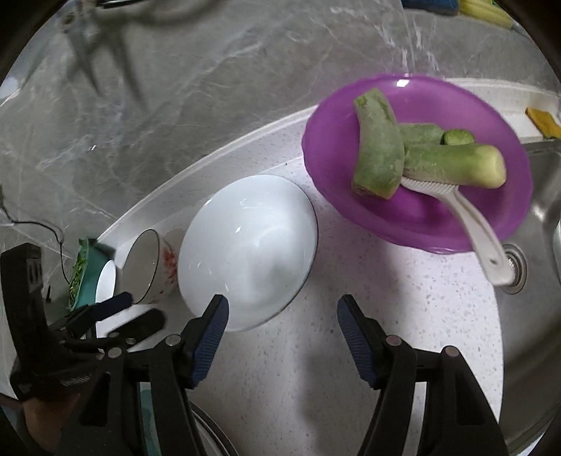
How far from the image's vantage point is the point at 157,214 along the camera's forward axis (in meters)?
0.362

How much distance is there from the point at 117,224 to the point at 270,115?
39.8cm

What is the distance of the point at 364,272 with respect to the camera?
192 mm

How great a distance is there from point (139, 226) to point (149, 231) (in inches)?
6.31

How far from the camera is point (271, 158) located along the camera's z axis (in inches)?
11.13

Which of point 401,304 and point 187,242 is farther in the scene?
point 187,242

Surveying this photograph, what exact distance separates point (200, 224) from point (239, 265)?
2.67 inches

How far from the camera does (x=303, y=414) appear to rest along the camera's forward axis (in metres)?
0.160

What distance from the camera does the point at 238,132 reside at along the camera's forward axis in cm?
25.2

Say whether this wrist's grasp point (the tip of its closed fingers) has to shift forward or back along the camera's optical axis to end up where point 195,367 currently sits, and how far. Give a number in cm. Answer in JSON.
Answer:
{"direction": "back", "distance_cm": 6.3}

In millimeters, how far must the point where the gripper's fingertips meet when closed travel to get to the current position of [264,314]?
43

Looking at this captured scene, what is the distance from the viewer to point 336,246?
21.3cm

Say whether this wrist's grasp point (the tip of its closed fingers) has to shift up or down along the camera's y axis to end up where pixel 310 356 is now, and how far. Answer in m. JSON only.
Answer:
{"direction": "down", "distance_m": 0.072}

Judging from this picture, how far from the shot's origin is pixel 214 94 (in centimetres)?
19.6

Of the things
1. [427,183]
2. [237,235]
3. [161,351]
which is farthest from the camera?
[237,235]

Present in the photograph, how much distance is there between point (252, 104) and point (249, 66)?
0.171 feet

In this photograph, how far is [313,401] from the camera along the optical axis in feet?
0.536

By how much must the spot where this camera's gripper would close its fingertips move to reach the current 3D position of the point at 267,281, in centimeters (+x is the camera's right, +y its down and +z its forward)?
(-1.6, 0.6, 10.4)

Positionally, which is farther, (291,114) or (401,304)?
(291,114)

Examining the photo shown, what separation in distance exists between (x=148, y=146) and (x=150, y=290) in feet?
0.649

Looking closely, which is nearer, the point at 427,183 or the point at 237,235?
the point at 427,183

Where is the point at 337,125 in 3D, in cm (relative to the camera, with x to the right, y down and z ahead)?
(5.8, -11.9, 19.0)

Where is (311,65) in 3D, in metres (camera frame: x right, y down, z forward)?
(0.033, -0.192, 0.173)

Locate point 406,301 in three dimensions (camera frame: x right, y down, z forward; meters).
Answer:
(0.114, 0.053, 0.165)

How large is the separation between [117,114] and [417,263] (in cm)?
38.4

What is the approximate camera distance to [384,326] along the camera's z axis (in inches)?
6.50

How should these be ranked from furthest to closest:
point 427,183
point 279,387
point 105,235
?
1. point 105,235
2. point 279,387
3. point 427,183
